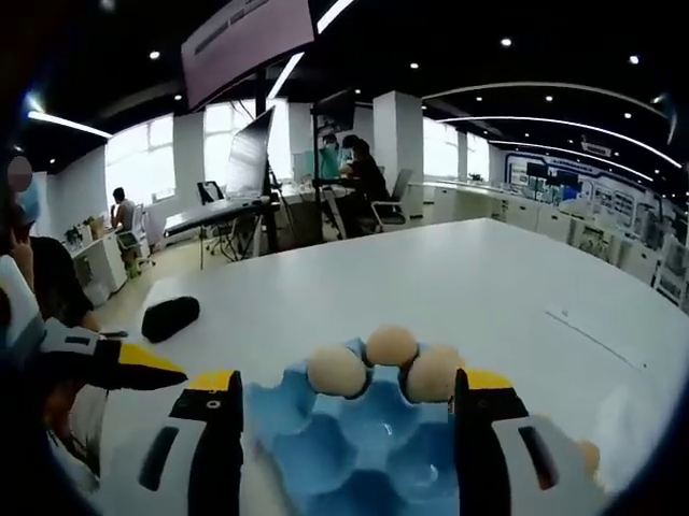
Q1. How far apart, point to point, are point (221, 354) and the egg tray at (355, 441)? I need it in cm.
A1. 18.1 centimetres.

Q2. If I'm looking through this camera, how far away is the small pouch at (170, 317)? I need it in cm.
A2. 23.1 centimetres.

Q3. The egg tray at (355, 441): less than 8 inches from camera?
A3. Yes.

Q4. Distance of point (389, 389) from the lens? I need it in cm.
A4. 14.1 centimetres.

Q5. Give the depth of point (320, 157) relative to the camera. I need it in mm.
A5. 1589 millimetres.

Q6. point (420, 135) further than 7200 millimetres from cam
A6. No.

